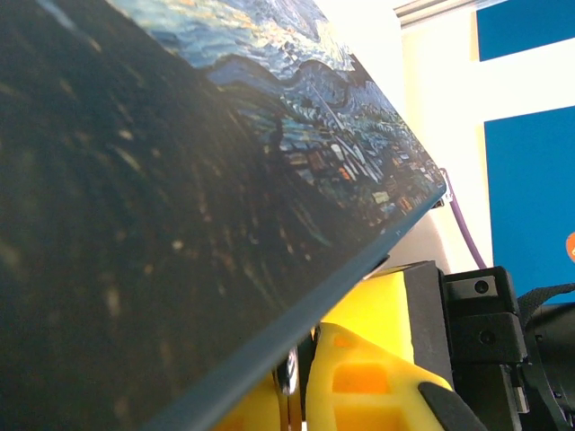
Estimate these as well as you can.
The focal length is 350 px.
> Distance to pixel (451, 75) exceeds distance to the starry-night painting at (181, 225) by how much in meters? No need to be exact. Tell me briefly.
Estimated 0.61 m.
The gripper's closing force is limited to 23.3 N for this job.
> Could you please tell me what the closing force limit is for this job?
23.3 N
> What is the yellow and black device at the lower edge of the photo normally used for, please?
Gripping and holding objects
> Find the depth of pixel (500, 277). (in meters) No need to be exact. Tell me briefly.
That's 0.16 m.
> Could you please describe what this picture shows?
A close-up, tilted view of a dark panel printed with a swirling, starry-night style painting, with yellow and black gripper parts beneath it and blue panels on a pale wall behind.
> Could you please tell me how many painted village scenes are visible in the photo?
Just one
